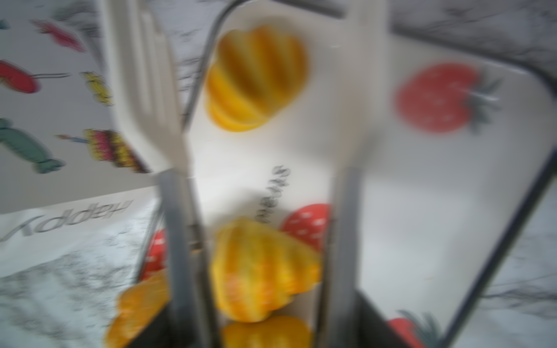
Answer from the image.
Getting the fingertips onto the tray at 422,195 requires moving 11.2 cm right, 0.3 cm up and 6.7 cm forward.
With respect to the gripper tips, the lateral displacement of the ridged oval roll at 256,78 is 1.7 cm left.
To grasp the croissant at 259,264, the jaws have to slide left.
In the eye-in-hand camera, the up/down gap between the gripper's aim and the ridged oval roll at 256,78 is 8.0 cm up.
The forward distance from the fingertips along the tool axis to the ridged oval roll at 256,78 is 8.8 cm.
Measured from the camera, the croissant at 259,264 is 14.6 cm away.
